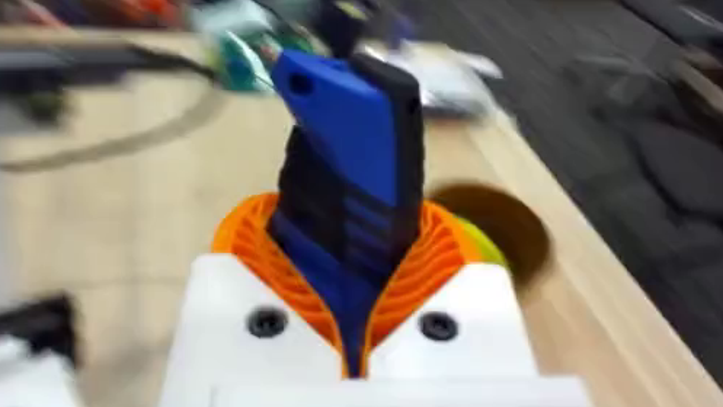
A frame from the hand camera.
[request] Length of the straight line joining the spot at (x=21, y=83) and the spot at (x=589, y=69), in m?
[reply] 3.150 m
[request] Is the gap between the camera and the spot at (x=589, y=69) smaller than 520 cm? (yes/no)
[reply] yes
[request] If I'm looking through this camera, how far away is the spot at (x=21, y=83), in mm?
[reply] The depth is 228 mm.
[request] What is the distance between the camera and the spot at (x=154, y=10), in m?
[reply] Somewhere near 1.227 m.
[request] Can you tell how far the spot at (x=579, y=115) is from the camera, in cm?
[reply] Its depth is about 257.4 cm.
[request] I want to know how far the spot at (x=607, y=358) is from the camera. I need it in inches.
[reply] It's 22.4 in away.
